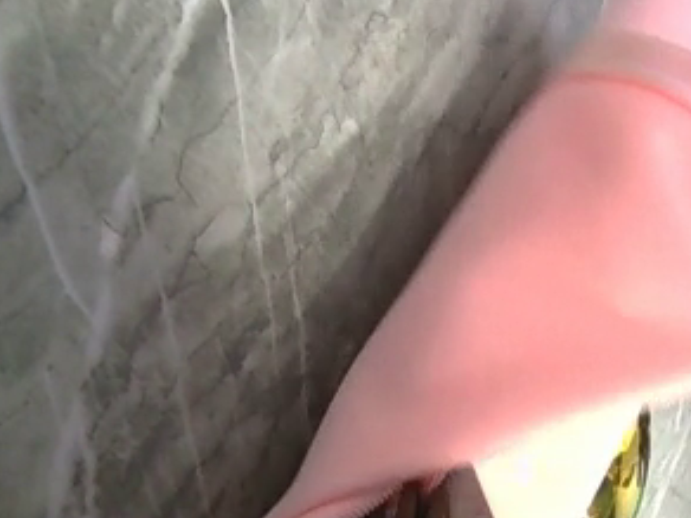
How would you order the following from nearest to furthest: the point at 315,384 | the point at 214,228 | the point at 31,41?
the point at 31,41
the point at 214,228
the point at 315,384

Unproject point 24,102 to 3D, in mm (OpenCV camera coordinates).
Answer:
(-27, -13, 86)

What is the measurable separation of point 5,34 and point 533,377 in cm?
6.7

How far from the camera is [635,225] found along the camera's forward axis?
0.368 ft

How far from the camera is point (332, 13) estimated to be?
0.110 m

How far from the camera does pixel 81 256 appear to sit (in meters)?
0.095

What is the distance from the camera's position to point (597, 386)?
0.108 m

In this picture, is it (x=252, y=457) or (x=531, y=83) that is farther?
(x=531, y=83)

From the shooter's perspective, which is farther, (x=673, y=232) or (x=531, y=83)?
(x=531, y=83)

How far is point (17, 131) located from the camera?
0.086 m

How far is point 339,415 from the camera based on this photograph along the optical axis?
0.121 metres

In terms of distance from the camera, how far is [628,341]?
4.27 inches

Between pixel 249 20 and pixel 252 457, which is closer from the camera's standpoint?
pixel 249 20

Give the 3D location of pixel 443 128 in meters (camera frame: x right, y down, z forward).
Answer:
(0.014, -0.018, 0.134)

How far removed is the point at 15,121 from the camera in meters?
0.086

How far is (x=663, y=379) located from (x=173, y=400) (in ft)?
0.190

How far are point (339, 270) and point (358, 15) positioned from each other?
33mm

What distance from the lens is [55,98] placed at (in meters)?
0.088

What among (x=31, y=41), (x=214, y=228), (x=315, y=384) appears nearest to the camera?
(x=31, y=41)

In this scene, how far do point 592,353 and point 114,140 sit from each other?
5.9 centimetres

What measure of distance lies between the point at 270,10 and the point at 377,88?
2.1 centimetres

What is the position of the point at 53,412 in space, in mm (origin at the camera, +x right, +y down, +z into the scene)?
(-30, 16, 99)

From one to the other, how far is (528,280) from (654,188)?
0.019 m
